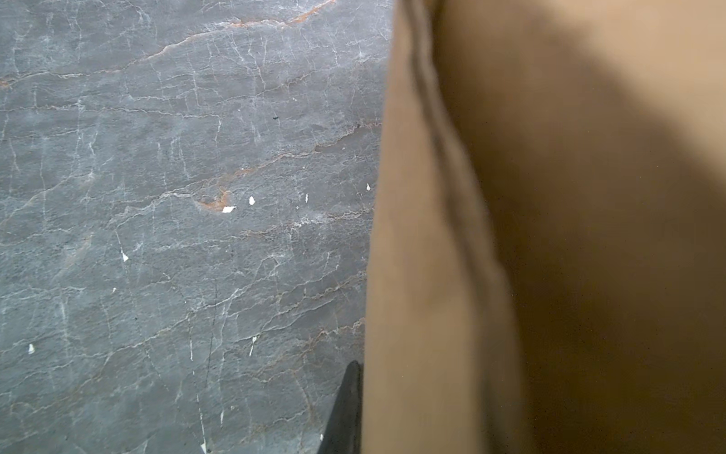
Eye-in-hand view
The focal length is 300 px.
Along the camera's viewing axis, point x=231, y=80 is 22.2 cm out.
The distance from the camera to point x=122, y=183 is 19.3 cm.
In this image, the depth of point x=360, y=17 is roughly 24.9 cm.
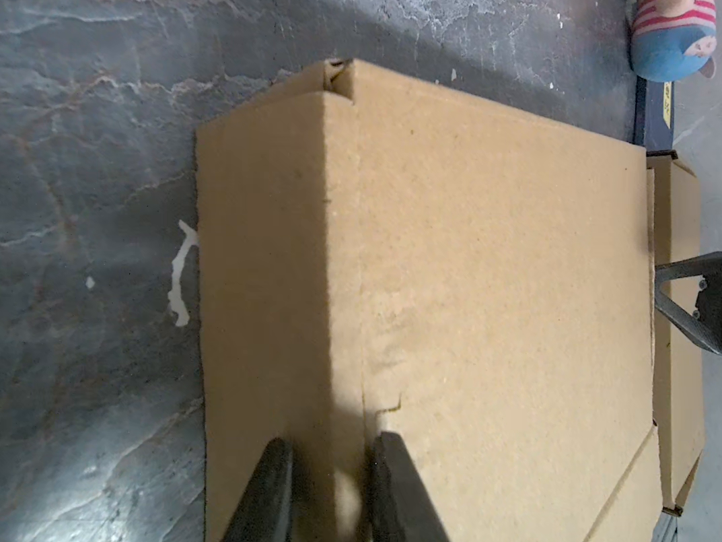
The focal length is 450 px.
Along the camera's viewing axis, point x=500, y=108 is 14.0 cm out.
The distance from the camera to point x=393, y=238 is 10.1 cm.
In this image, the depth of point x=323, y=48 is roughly 14.7 cm.
